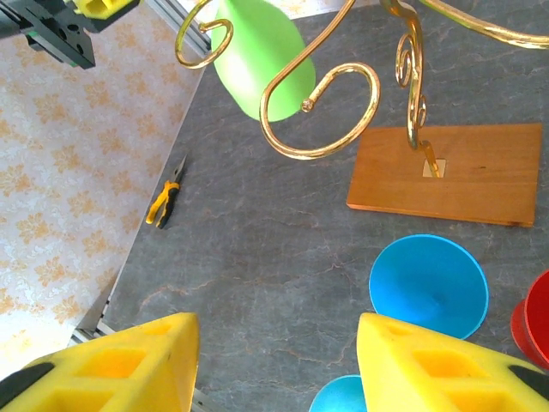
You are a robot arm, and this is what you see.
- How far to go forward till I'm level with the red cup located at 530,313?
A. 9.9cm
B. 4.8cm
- A.
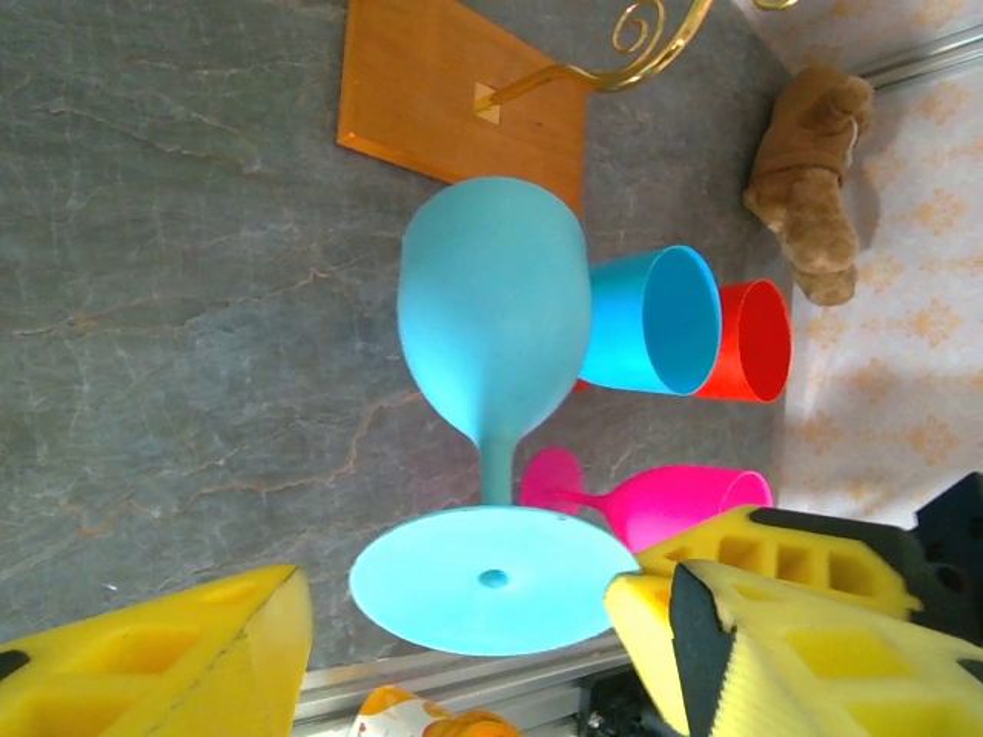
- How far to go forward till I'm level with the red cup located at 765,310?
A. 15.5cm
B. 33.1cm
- B.
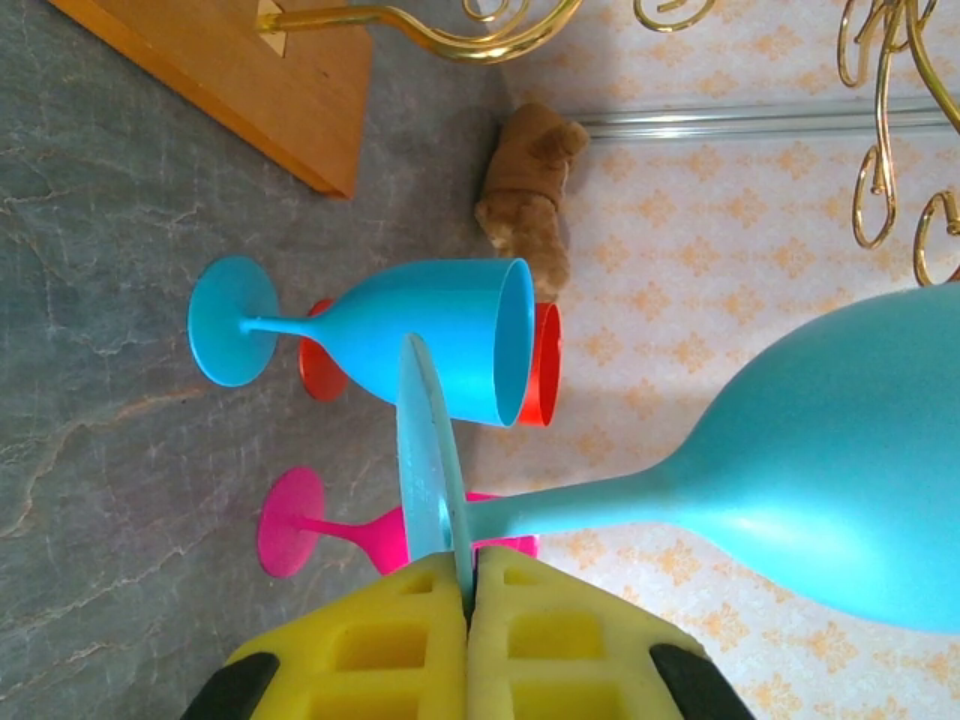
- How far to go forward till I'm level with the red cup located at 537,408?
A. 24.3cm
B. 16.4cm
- A.
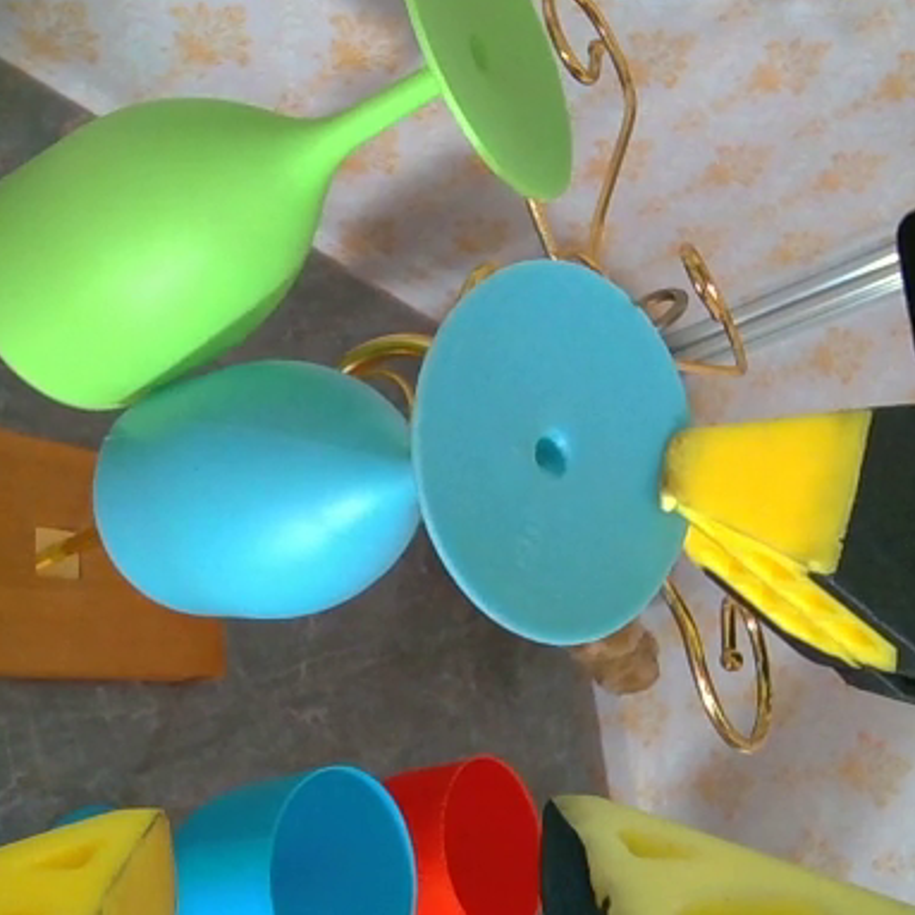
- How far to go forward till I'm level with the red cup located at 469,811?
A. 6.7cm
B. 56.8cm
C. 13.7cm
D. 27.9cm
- D.
